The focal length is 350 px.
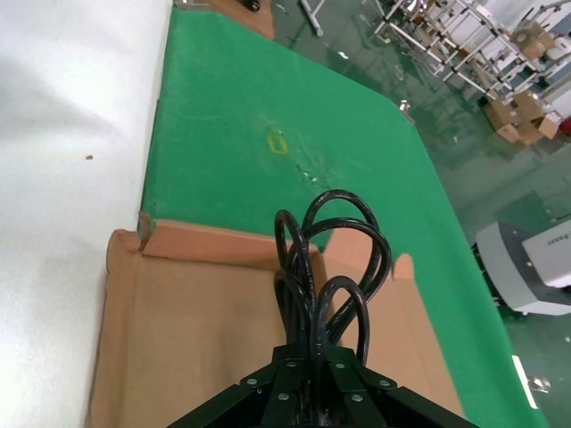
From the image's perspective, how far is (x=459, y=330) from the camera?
1.725 ft

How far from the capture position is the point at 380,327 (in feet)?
1.404

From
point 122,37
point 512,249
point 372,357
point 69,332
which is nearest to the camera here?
point 69,332

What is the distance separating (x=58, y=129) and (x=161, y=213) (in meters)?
0.136

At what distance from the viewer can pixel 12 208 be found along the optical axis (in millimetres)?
295

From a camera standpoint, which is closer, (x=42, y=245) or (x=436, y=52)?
(x=42, y=245)

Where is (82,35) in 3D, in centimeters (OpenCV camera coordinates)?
(-26.3, -23.2, 44.3)

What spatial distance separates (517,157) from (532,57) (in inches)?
43.16

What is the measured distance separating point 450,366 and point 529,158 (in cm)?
478.6

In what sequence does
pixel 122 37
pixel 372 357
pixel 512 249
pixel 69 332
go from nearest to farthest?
pixel 69 332, pixel 372 357, pixel 122 37, pixel 512 249

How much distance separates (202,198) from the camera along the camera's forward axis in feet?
1.311

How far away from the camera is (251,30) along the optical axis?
66.6cm

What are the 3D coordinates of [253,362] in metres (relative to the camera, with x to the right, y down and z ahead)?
(-0.032, 0.138, 0.329)

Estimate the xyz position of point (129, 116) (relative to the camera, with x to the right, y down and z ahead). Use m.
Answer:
(-0.188, -0.119, 0.414)

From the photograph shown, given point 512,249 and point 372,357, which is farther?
point 512,249

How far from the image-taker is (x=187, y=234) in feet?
1.011

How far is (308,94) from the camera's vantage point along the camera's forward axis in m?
0.655

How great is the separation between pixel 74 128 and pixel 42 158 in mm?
52

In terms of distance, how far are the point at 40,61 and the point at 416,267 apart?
571mm

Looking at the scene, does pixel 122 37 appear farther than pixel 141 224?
Yes

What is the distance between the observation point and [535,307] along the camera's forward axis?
1.903 meters

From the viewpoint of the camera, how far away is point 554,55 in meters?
4.158

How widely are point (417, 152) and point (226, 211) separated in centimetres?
53.8
